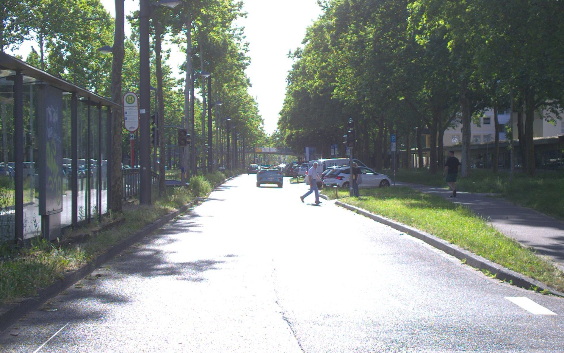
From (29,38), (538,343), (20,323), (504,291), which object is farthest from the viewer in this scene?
(29,38)

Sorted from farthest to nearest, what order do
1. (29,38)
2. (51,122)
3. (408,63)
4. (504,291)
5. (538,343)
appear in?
(29,38)
(408,63)
(51,122)
(504,291)
(538,343)

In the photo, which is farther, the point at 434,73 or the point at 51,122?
the point at 434,73

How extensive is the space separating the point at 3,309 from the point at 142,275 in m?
4.38

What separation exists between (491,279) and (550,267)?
2.61 feet

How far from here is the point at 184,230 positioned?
2235cm

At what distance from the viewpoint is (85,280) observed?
12.8 meters

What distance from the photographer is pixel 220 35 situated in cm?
7322

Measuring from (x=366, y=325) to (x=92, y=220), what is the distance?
9.78 meters

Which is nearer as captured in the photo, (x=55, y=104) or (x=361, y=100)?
(x=55, y=104)

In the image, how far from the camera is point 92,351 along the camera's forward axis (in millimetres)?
8237

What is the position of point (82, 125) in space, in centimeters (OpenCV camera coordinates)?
(-336, -85, 1714)

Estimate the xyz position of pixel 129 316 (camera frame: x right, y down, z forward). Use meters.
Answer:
(-1.51, 1.38, 10.10)

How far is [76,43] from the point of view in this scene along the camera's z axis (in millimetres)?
74390

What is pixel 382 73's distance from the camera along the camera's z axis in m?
61.7

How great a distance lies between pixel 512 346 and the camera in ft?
28.7

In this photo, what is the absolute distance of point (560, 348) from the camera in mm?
8678

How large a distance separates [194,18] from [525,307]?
48180mm

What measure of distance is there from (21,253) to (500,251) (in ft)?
23.7

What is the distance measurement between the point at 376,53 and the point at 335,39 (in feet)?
55.1

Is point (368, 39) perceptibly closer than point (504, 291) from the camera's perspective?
No

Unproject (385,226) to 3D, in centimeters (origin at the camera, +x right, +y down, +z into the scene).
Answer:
(252, 120, 2466)

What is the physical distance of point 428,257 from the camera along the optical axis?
16755 millimetres
